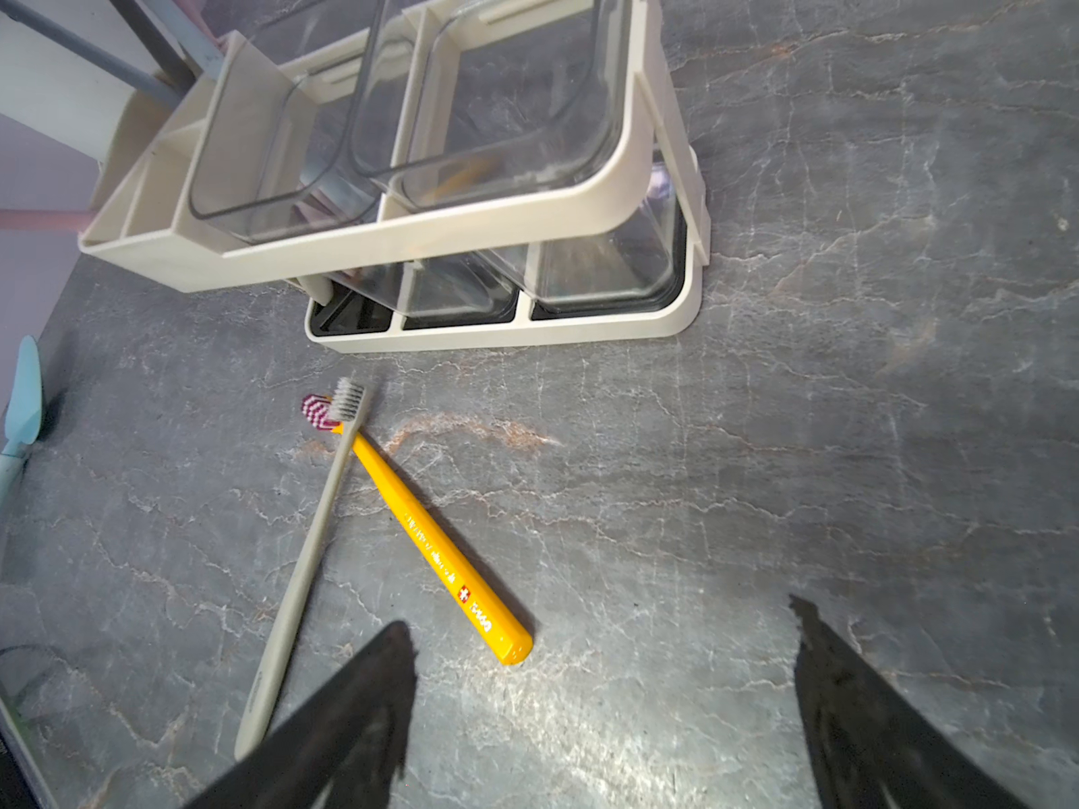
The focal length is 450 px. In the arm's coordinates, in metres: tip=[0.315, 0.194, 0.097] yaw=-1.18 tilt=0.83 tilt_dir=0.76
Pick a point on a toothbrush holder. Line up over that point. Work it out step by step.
Toothbrush holder: pixel (440, 230)
Spot straight below the gripper: (687, 604)
Offset right in the picture ≈ -0.048 m
Offset up in the picture ≈ 0.102 m
Picture right, in the arm's axes = (cos(yaw), sin(yaw)) = (cos(-1.18), sin(-1.18)) = (0.381, -0.925)
Picture up, in the arm's axes = (-sin(yaw), cos(yaw)) = (0.925, 0.381)
Move = offset right × picture right + offset up × picture up = -0.048 × (0.381, -0.925) + 0.102 × (0.925, 0.381) = (0.076, 0.083) m
New position = tip + move = (0.315, 0.194) + (0.076, 0.083) = (0.391, 0.277) m
Length of the move = √(0.076² + 0.083²) = 0.113 m
Already lined up (within 0.02 m)? 0.113 ≥ 0.02, so no
